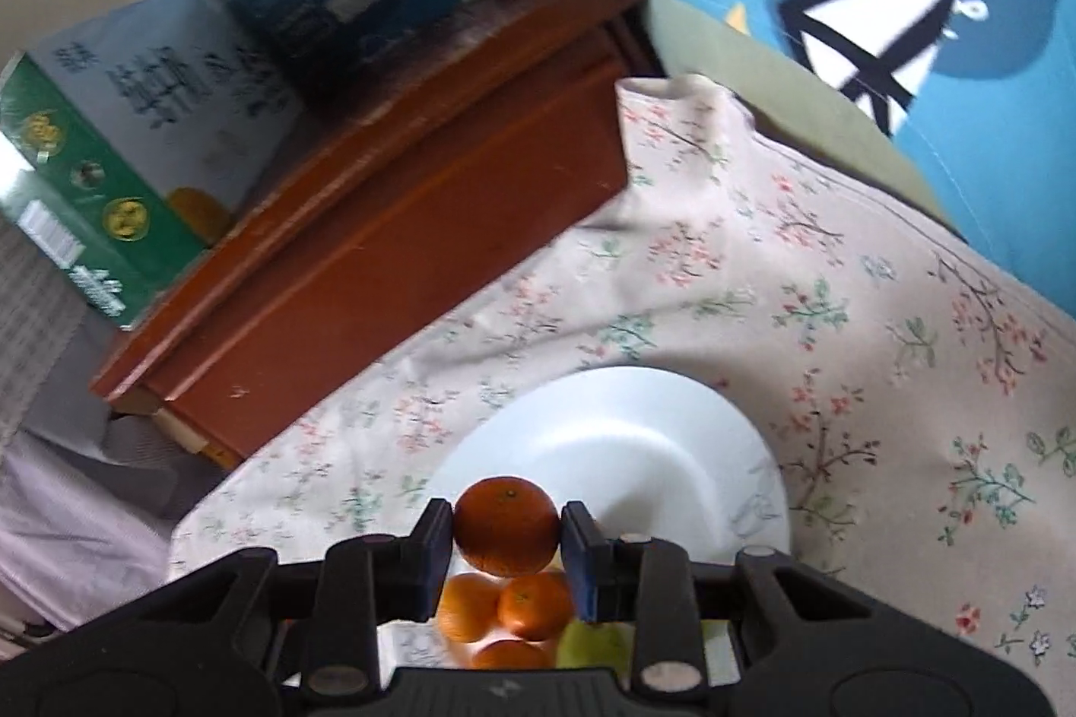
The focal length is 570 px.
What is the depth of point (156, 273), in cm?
32.6
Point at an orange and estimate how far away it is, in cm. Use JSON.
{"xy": [534, 605], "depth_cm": 22.5}
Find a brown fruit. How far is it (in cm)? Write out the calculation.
Location: (504, 526)
Endpoints: (506, 477), (506, 577)
Apparent span = 577 - 477 = 100 px
Real span ≈ 2.6 cm
Depth = focal length * real span / apparent span = 570 * 2.6 / 100 = 14.8 cm
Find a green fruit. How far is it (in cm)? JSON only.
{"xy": [588, 646], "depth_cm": 20.0}
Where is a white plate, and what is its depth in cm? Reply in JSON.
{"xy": [661, 458], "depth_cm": 26.1}
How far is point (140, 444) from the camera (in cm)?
56.3
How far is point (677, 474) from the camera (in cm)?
25.0
